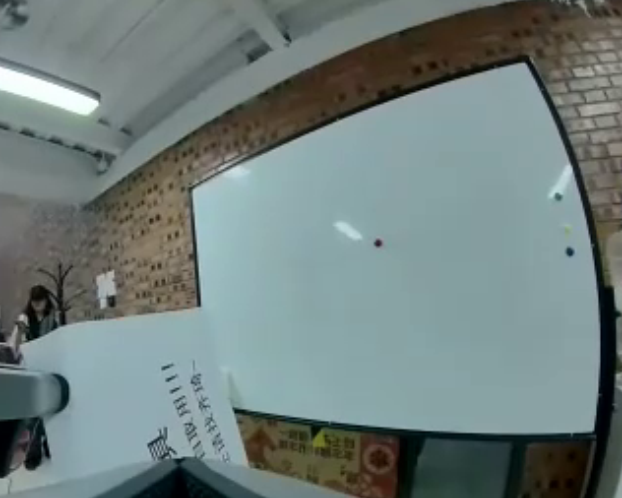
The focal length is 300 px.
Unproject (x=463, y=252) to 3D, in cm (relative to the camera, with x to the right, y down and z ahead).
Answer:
(32.1, 0.0, 65.8)

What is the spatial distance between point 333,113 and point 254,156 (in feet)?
2.278

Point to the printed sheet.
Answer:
(134,390)

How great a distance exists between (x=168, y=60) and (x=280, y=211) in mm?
1451

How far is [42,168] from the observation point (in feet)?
5.478

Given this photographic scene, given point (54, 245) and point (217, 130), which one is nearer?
point (217, 130)

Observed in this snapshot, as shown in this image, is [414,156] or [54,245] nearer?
[414,156]

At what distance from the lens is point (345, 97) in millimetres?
1423

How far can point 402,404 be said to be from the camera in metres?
0.662

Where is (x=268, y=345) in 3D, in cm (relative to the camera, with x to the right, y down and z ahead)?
(-10.8, 26.7, 80.9)

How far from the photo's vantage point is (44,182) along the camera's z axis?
168.5 cm

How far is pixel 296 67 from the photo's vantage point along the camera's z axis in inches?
59.95

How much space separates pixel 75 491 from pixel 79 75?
2.163m

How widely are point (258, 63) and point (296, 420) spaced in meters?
1.744

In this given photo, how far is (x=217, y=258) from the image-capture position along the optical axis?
914mm

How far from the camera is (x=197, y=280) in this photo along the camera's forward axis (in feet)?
3.062

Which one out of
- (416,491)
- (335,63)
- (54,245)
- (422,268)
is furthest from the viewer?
(54,245)

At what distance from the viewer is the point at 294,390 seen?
76.5 centimetres
